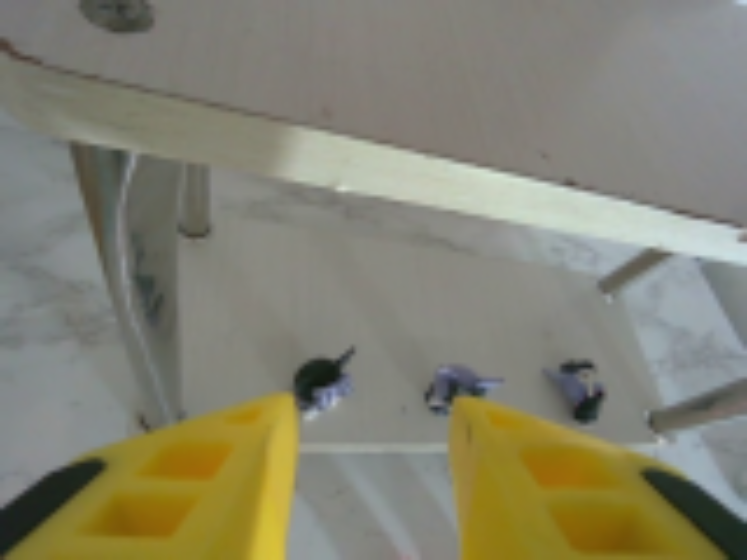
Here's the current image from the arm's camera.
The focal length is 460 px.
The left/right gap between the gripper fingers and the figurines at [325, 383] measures 0.036 m left.
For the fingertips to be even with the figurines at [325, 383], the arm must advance 0.165 m.
